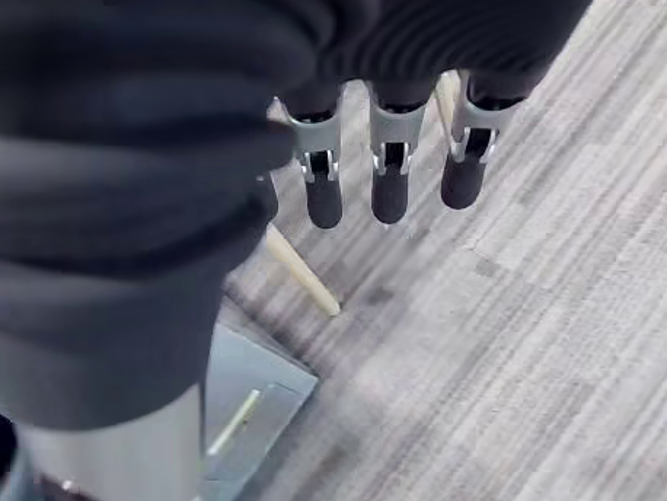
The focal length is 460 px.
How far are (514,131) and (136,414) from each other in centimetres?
85.6

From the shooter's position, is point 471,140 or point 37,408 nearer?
point 37,408

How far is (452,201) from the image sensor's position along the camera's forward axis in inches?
6.98

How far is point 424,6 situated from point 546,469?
1.996 ft

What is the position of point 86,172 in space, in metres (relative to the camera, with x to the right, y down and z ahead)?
(-0.026, -0.008, 0.048)

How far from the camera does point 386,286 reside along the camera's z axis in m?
0.753

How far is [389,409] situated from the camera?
25.51 inches

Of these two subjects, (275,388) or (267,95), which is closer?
(267,95)

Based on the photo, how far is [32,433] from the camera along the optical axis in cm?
6.0

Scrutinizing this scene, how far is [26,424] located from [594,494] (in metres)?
0.623

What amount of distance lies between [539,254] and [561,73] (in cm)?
36.3

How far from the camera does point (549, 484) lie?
536 mm

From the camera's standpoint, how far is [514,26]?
0.082 meters

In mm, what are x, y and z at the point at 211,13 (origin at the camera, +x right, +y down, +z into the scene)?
(-13, -25, 50)

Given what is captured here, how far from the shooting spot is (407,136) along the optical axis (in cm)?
15.6

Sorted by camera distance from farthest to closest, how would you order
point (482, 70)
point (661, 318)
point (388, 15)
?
point (661, 318) > point (482, 70) > point (388, 15)

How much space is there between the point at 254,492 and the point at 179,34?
0.729 m

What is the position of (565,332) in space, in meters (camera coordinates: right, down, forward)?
(0.305, 0.109, 0.614)

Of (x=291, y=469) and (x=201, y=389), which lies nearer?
(x=201, y=389)

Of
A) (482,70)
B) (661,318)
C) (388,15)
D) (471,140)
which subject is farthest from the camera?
(661,318)

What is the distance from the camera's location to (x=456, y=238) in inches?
29.57

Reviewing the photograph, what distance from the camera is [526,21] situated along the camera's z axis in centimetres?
8.1

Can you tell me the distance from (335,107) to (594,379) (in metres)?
0.576
